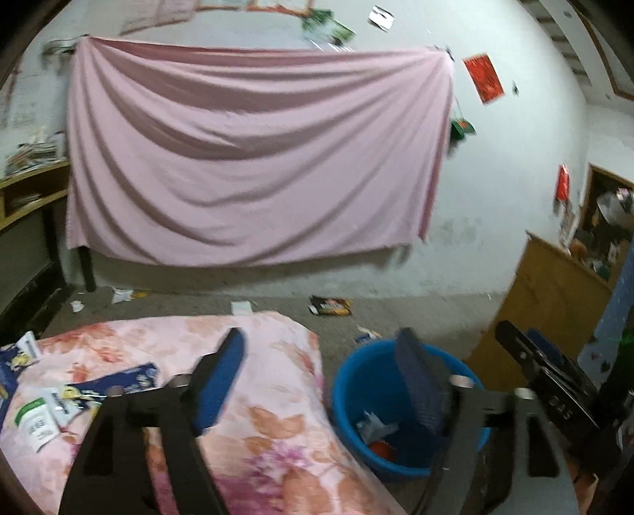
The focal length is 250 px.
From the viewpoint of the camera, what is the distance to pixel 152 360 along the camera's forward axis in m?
0.231

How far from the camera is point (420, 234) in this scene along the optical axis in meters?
1.142

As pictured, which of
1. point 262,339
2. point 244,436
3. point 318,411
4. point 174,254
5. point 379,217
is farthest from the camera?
point 379,217

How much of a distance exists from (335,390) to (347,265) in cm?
97.2

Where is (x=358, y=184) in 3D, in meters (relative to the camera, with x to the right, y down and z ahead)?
(0.177, -0.312, 1.000)

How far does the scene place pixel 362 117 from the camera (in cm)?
91.2

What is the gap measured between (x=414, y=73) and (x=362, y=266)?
41.18 inches

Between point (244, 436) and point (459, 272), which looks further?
point (459, 272)

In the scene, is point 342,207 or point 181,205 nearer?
point 181,205

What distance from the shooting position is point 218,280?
43.82 inches

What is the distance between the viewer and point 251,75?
72.4cm

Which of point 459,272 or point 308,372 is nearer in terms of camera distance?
point 308,372

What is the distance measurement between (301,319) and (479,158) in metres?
1.386

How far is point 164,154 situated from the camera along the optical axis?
2.519 ft

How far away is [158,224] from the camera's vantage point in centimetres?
83.3

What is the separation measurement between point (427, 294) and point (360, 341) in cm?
71.9

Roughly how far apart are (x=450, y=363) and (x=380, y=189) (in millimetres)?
832

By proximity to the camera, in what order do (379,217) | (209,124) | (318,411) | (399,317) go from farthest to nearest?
(399,317), (379,217), (209,124), (318,411)

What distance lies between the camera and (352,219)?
1059 mm

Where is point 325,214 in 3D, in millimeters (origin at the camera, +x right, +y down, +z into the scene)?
(37, -179, 1012)

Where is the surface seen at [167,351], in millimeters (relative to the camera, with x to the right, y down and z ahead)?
(-188, 116, 249)

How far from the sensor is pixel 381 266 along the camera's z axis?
130.4 centimetres

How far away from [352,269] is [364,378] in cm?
90.3
